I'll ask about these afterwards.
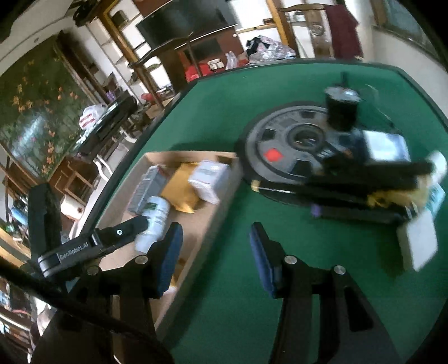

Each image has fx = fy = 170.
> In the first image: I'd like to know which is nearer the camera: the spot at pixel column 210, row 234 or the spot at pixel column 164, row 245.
the spot at pixel column 164, row 245
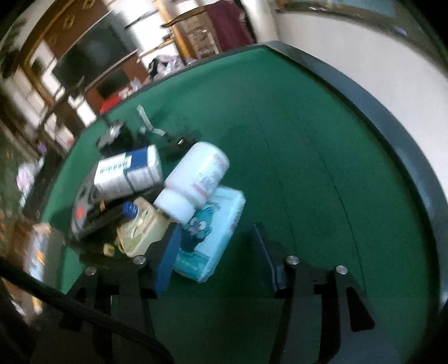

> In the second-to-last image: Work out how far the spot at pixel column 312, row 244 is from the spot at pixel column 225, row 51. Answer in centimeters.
222.6 centimetres
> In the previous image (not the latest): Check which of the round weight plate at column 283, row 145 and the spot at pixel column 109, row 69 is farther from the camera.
the spot at pixel column 109, row 69
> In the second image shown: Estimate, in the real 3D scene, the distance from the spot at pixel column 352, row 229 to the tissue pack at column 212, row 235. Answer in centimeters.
10.5 centimetres
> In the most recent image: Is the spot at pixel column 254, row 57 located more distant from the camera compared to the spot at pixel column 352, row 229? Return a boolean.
true
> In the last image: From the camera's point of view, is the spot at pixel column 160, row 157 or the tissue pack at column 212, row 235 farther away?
the spot at pixel column 160, row 157
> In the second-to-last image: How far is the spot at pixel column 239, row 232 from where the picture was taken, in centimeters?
17.9 centimetres
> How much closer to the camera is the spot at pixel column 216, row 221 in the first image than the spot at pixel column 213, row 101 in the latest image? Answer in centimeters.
7.0 centimetres
